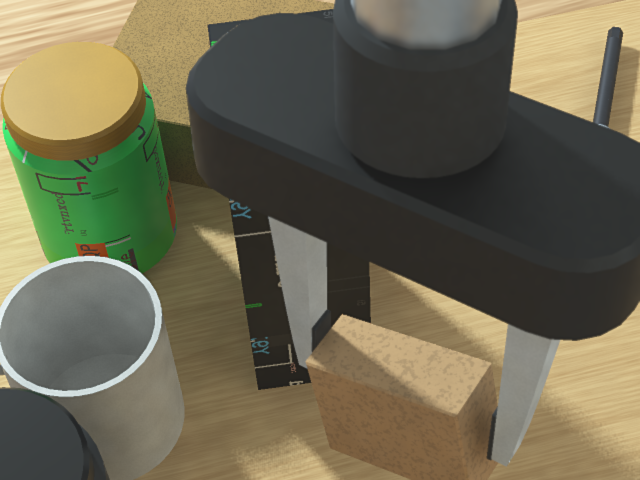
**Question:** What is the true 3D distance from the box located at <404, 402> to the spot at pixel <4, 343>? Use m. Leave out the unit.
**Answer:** 0.236

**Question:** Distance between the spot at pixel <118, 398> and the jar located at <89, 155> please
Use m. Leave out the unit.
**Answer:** 0.124

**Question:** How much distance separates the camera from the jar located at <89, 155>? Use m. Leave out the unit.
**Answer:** 0.665

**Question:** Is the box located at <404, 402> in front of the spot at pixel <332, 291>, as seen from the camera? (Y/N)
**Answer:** Y

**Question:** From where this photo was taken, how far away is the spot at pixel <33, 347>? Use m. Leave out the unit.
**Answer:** 0.676

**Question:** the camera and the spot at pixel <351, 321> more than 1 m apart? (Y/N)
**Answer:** N

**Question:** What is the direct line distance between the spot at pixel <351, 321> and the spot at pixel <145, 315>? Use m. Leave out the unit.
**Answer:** 0.187

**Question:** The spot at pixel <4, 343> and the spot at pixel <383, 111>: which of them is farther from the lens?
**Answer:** spot at pixel <4, 343>

